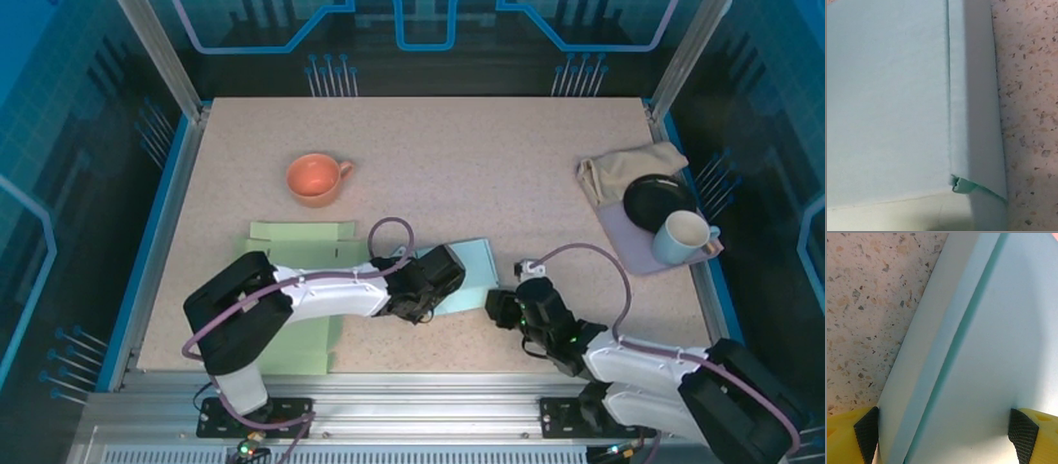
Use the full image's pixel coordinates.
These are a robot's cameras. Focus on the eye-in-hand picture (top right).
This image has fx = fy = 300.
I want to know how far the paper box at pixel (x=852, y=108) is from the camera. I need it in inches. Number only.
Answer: 4.6
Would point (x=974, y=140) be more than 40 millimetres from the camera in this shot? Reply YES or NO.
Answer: YES
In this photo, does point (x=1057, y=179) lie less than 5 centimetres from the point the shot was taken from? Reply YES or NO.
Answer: NO
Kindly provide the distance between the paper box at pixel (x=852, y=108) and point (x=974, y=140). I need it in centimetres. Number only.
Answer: 5.1
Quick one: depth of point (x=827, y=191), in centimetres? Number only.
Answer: 10.7
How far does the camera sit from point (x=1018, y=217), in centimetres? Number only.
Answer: 10.8
